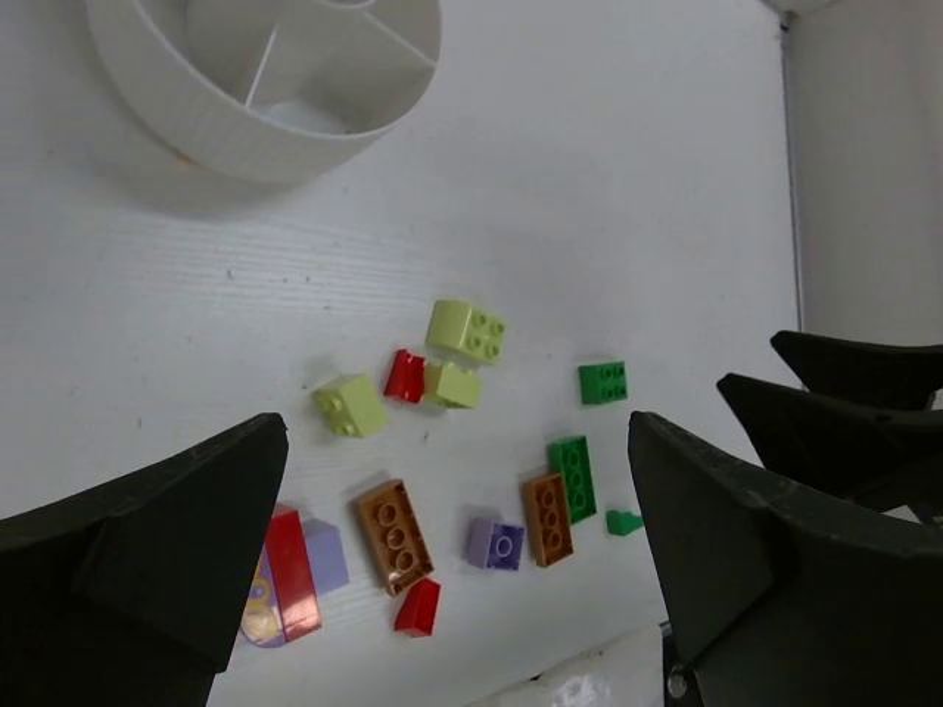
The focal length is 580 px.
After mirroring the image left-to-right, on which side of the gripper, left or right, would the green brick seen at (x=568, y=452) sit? Left.
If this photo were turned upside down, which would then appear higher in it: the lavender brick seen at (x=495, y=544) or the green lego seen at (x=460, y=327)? The lavender brick.
